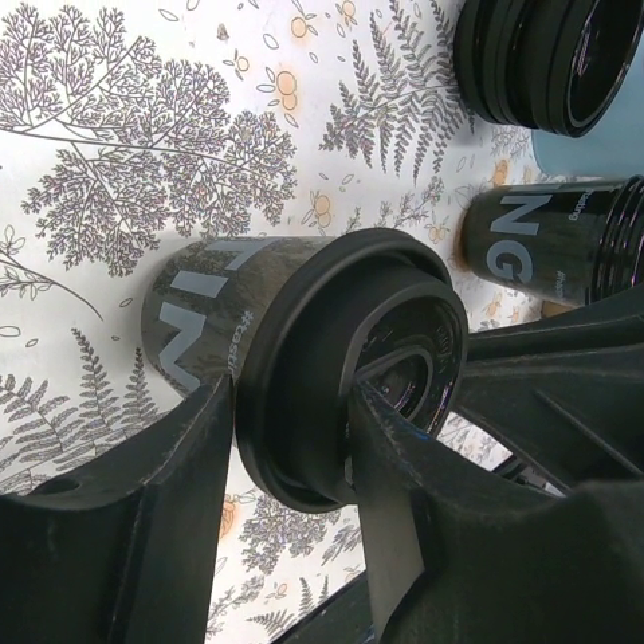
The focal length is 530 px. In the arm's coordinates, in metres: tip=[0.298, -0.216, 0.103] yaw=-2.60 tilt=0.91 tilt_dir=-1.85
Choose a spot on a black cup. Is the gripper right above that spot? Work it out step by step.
Black cup: pixel (573, 244)
Going straight down, the gripper lands at: (182, 342)
Error right in the picture ≈ 0.229 m
Error up in the picture ≈ 0.016 m
Picture right, in the arm's axes = (cos(yaw), sin(yaw)) = (cos(-2.60), sin(-2.60)) = (-0.857, -0.516)
Picture up, in the arm's axes = (-sin(yaw), cos(yaw)) = (0.516, -0.857)
Move = error right * picture right + error up * picture up = 0.229 * (-0.857, -0.516) + 0.016 * (0.516, -0.857) = (-0.188, -0.132) m
Target = tip + move = (0.298, -0.216) + (-0.188, -0.132) = (0.110, -0.348) m
Length of the move = sqrt((-0.188)^2 + (-0.132)^2) = 0.230 m
Lined up (within 0.02 m)? 0.230 >= 0.02, so no
